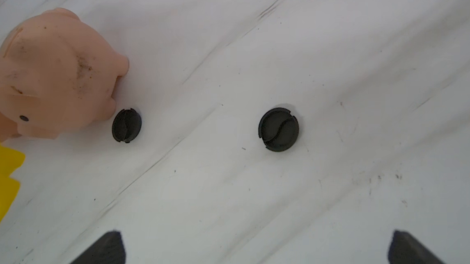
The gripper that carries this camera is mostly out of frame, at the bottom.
Looking at the gripper, is the pink pig at (56, 67) off to its left or its right? Pretty sure it's left.
At what distance from the camera does the pink pig at (56, 67) appear? A rough figure will do. Around 25 cm.
